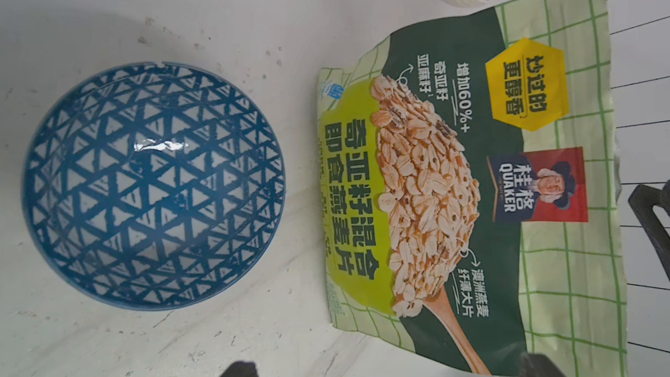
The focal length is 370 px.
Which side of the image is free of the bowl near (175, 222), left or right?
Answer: Right.
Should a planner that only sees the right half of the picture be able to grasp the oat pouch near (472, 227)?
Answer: Yes.
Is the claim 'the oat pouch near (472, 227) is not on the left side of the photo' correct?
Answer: Yes.
